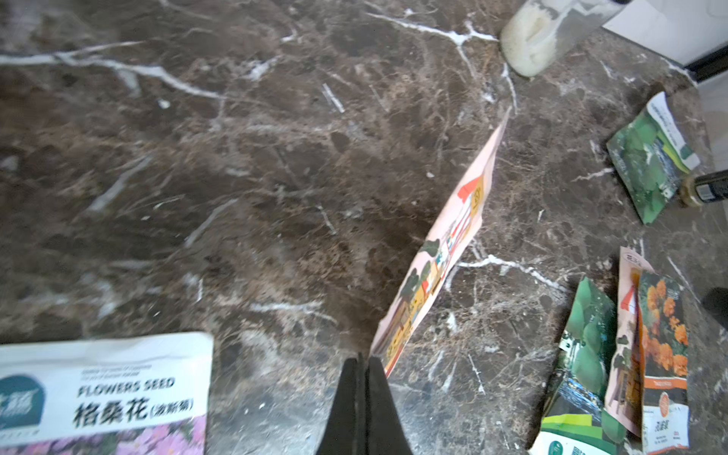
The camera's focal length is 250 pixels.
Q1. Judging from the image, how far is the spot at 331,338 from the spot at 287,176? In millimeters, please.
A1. Best guess: 115 millimeters.

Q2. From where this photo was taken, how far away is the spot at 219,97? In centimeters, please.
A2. The camera is 18.3 centimeters from the spot at 219,97.

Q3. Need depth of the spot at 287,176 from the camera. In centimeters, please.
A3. Close to 19.0 centimeters.

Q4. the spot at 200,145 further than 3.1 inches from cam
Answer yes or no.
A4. yes

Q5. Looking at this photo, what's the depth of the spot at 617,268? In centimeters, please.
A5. It's roughly 30.0 centimeters from the lens.

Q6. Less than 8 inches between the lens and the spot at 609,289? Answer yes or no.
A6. no

